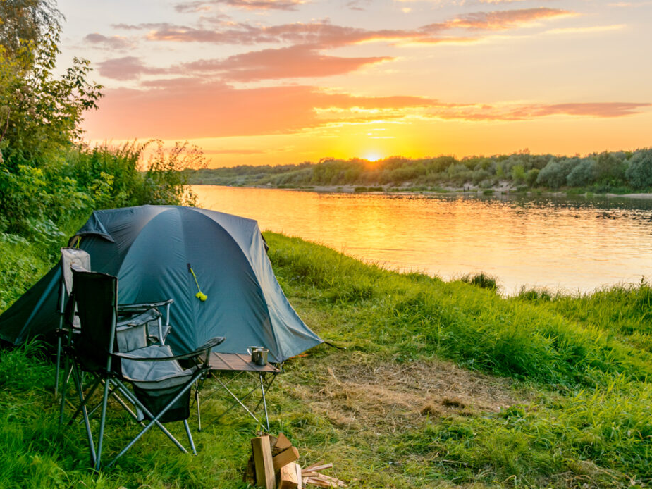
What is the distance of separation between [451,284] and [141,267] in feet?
20.6

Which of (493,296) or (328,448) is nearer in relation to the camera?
(328,448)

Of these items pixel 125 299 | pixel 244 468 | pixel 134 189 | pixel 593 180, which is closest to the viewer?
pixel 244 468

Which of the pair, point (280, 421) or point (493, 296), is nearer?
point (280, 421)

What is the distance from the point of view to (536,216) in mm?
35107

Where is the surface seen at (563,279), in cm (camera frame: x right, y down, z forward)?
(700, 103, 1474)

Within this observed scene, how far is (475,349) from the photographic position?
18.4 feet

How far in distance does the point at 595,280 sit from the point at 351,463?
13476mm

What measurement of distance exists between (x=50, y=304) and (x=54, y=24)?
16.8 meters

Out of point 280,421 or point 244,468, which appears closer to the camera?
point 244,468

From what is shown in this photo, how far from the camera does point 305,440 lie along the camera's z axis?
3.70 m

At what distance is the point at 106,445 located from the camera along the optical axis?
10.5ft

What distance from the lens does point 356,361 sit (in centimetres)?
543

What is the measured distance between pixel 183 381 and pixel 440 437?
1.89m

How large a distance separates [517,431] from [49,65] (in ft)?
33.0

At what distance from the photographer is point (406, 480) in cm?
321

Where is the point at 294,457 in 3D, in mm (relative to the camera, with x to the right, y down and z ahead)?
(-179, 1243, 2985)

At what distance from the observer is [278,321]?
533cm

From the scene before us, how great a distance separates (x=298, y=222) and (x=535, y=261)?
49.3 feet

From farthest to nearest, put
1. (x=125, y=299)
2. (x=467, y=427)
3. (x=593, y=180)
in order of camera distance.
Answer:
(x=593, y=180) > (x=125, y=299) > (x=467, y=427)

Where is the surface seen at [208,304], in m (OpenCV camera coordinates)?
(-1.14, 0.59, 5.02)

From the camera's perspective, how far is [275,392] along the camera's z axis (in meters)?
4.52

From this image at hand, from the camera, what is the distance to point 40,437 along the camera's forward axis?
3.03 metres
